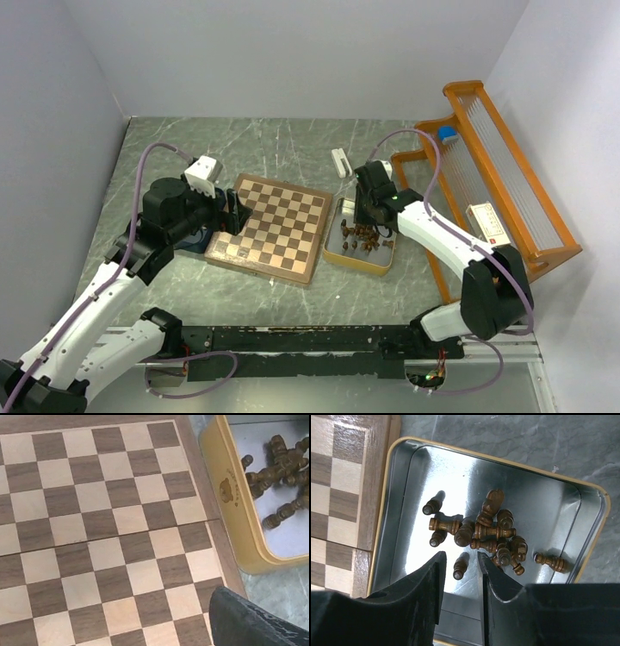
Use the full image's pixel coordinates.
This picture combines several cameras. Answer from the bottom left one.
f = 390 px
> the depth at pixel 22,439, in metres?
0.377 m.
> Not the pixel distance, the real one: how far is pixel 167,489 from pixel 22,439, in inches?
6.0 in.
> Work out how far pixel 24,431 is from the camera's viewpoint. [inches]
15.0 in.
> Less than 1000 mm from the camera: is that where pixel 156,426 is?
Yes.
